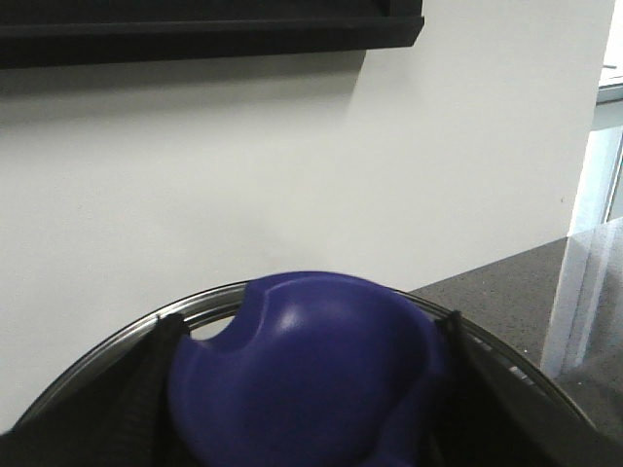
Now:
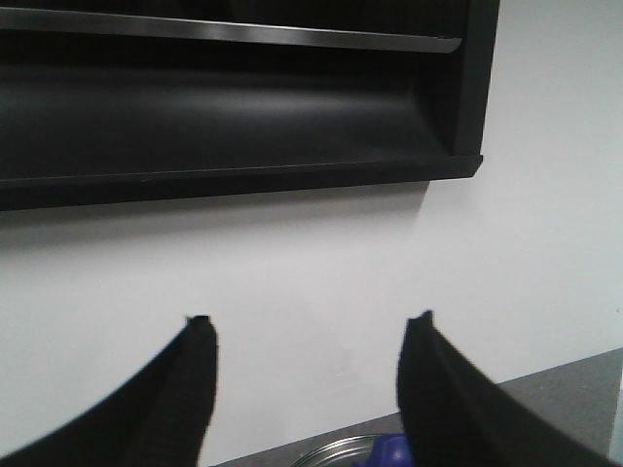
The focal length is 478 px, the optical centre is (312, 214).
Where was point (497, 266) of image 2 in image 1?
[441, 157]
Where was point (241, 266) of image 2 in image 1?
[136, 164]
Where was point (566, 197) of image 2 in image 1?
[515, 77]
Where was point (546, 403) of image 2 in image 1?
[488, 297]
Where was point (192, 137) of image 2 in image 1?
out of view
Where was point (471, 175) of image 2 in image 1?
[411, 44]
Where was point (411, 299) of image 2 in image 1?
[346, 197]
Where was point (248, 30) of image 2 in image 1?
out of view
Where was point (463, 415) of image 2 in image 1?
on the gripper
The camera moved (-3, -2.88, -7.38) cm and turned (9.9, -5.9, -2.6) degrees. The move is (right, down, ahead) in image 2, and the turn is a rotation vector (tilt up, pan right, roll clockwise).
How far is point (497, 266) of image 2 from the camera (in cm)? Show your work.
In image 1: (441, 157)
Lens distortion: small
With the camera's turn undone = (441, 157) rotated by (-9.9, 5.9, 2.6) degrees = (496, 247)
Parallax in y = 247 − 266 = -19 px
Pixels from centre = 247 − 214 = 33 px
Depth = (focal length × move down − pixels from centre × move ahead) ÷ parallax = (478 × (-2.88) − 33 × (-7.38)) ÷ (-19) = (-1376.64 − (-243.54)) ÷ (-19) = -1133.1 ÷ (-19) = 59.6 cm
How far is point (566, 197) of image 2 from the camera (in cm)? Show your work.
In image 1: (515, 77)
Lens distortion: small
With the camera's turn undone = (515, 77) rotated by (-9.9, 5.9, 2.6) degrees = (572, 169)
Parallax in y = 169 − 197 = -28 px
Pixels from centre = 169 − 214 = -45 px
Depth = (focal length × move down − pixels from centre × move ahead) ÷ parallax = (478 × (-2.88) − (-45) × (-7.38)) ÷ (-28) = (-1376.64 − 332.1) ÷ (-28) = -1708.74 ÷ (-28) = 61.0 cm
